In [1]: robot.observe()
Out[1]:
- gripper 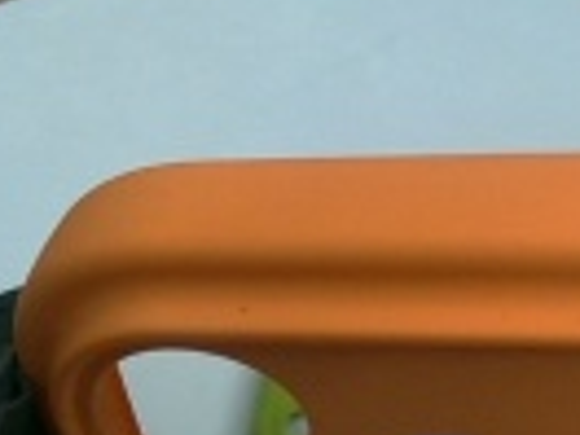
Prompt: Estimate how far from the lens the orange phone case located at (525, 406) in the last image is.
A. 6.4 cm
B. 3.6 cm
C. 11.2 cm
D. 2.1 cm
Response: A

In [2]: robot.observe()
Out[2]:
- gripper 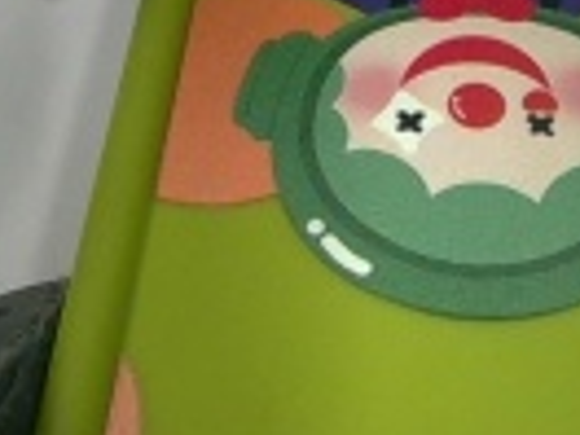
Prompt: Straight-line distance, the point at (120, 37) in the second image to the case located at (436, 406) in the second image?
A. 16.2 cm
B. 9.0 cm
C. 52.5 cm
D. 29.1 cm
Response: A

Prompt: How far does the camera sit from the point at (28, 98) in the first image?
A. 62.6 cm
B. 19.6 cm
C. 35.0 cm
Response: C

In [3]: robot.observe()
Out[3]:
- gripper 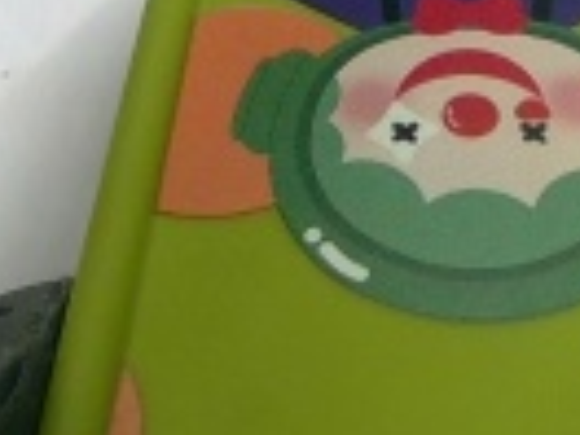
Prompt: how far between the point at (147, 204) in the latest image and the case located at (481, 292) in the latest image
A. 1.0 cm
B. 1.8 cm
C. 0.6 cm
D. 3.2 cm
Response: D

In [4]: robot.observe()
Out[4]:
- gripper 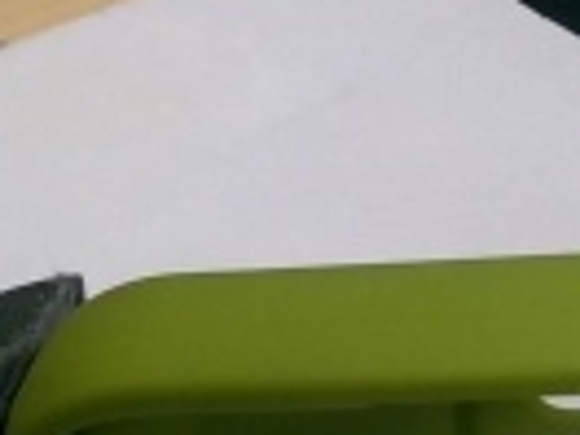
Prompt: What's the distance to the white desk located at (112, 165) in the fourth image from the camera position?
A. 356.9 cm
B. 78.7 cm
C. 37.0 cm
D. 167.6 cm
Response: C

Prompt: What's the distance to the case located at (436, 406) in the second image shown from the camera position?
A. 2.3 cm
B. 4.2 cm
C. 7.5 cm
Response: C

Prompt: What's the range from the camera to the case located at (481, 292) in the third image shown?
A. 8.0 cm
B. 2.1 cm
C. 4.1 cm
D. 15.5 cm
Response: A

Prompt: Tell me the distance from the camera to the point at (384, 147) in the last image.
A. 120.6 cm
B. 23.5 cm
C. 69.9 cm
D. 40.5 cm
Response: D

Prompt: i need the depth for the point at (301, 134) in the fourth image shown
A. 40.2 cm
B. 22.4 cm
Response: A

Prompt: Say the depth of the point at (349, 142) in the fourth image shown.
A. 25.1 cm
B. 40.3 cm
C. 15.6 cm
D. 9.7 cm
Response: B

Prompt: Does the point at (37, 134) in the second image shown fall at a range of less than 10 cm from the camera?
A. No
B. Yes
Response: A

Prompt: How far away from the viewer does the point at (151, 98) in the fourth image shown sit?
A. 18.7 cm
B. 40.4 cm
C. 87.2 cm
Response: B

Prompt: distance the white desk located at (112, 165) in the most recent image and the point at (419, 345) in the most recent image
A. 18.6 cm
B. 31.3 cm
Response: B

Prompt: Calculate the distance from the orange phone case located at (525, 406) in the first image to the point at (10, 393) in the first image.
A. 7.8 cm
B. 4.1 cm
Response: B

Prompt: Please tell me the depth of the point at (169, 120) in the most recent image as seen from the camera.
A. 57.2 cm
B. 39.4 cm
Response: B

